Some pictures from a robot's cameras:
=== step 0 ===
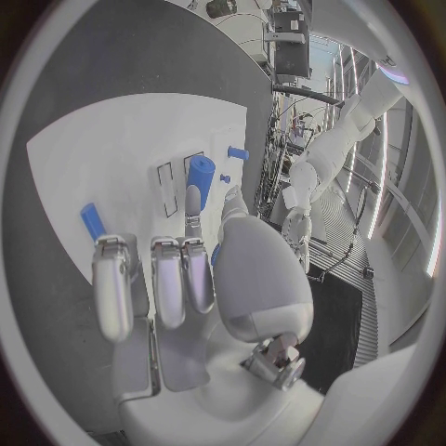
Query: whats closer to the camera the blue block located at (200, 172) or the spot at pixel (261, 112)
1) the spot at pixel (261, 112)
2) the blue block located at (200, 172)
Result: 2
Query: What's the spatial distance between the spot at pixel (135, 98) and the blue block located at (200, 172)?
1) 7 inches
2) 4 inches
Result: 2
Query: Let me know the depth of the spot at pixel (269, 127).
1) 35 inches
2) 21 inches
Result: 2
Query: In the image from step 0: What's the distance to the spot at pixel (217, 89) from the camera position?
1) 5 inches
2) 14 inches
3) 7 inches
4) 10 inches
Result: 3
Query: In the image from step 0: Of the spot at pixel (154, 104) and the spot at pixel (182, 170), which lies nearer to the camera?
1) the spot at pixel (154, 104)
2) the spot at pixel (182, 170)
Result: 1
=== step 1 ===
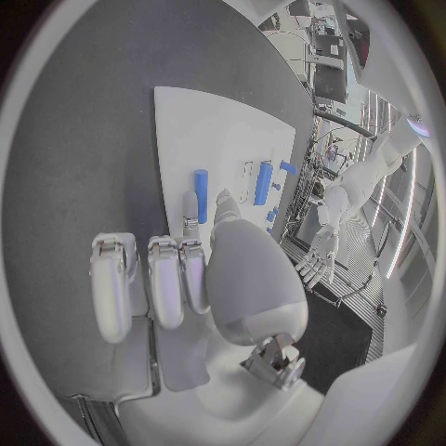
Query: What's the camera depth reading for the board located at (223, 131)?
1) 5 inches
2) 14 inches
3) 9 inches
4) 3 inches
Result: 1
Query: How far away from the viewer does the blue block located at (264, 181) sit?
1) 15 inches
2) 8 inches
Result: 2
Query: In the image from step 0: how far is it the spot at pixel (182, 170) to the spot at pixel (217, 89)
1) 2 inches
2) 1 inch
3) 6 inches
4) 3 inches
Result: 3
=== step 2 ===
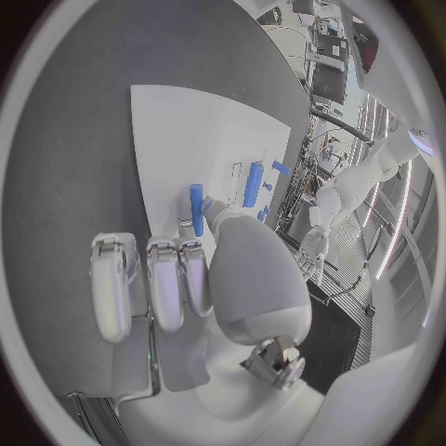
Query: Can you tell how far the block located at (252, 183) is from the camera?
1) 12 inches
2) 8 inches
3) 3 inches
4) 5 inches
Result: 2
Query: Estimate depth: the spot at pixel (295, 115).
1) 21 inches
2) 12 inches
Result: 2
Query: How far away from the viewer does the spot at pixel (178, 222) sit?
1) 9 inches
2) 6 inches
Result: 2
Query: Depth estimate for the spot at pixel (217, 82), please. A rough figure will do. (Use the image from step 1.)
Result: 4 inches.
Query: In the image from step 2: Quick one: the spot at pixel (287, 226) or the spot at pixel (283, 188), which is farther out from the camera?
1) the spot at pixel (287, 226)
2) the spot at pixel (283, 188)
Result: 1
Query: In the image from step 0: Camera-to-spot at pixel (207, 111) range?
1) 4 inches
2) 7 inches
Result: 2
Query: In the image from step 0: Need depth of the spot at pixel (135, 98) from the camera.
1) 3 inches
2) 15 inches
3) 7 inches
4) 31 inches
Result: 1
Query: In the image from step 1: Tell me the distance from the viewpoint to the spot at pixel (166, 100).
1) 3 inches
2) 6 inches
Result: 1
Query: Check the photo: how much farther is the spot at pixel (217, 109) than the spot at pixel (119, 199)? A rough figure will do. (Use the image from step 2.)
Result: 1 inch.
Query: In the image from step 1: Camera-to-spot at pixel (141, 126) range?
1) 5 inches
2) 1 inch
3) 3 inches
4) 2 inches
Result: 3
